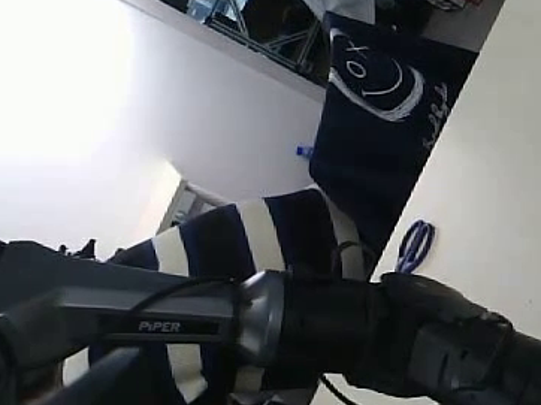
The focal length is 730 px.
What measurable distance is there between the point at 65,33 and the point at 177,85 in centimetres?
48.4

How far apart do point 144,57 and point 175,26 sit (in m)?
0.206

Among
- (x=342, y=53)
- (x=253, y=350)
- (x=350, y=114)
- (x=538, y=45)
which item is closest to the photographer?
(x=253, y=350)

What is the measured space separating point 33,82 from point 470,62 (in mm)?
2086

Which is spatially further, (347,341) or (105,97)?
(105,97)

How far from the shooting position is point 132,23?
10.604ft

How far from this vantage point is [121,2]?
3223mm

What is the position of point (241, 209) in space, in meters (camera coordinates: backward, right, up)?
(-1.276, -0.050, -0.013)

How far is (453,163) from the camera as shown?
0.843 m

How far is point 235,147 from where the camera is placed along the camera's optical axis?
3.243m

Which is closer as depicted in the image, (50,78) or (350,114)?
(350,114)

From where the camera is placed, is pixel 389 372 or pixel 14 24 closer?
pixel 389 372

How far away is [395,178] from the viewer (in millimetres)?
1150

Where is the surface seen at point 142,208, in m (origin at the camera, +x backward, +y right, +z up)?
(-3.058, -0.518, -0.025)

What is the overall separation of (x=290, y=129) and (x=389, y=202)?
88.85 inches

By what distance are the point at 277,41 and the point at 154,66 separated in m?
0.988

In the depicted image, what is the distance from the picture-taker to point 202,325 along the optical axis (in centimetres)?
43.6

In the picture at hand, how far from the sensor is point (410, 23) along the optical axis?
3570mm

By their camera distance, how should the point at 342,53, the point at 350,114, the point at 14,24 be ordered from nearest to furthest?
the point at 350,114
the point at 342,53
the point at 14,24

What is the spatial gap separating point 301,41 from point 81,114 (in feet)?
4.494

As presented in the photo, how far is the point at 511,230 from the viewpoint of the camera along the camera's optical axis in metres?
0.674

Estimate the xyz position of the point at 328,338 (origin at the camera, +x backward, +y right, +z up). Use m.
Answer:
(-0.430, 0.034, -0.080)

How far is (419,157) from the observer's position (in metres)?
1.211
